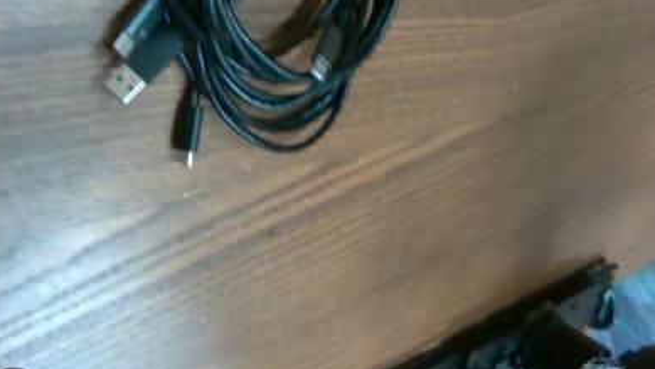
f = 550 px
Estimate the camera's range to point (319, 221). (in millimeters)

~345 millimeters

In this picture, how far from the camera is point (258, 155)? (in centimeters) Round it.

~30 centimeters

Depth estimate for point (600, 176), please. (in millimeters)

~544 millimeters

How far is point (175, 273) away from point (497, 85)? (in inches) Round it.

~10 inches

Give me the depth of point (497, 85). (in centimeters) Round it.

~40 centimeters

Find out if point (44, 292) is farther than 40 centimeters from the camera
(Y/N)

N

